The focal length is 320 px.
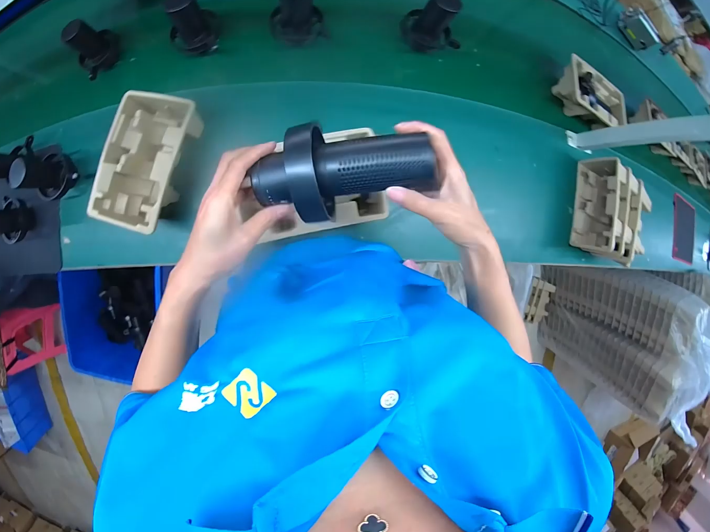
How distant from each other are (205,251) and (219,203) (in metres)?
0.046

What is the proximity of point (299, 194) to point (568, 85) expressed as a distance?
0.753 meters

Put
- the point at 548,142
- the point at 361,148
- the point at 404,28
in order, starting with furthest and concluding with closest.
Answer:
the point at 548,142 > the point at 404,28 > the point at 361,148

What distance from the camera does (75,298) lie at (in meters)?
0.916

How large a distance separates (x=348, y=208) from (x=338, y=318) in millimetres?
302

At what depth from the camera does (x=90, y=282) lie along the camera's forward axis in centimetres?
99.8

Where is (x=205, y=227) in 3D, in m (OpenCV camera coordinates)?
(-0.133, -0.037, 0.266)

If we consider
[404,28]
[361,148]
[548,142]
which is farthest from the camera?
[548,142]

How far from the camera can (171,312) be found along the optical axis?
271 millimetres

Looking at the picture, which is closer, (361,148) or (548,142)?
(361,148)

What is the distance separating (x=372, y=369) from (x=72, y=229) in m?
0.720

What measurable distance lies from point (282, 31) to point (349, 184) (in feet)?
1.444

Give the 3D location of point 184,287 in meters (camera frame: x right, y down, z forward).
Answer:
(-0.159, 0.018, 0.269)

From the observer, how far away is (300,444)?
0.141 meters

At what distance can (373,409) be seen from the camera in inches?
6.21

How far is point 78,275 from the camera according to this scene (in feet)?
3.016

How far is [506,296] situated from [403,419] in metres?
0.239

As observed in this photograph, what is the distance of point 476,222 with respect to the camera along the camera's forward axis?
31.0 centimetres

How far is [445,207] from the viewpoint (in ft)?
0.971

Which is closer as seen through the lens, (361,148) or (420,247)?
(361,148)

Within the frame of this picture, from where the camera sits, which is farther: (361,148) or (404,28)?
(404,28)

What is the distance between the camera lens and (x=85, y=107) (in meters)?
0.445

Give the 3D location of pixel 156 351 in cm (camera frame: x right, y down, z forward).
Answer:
(-20.2, 8.6, 27.5)
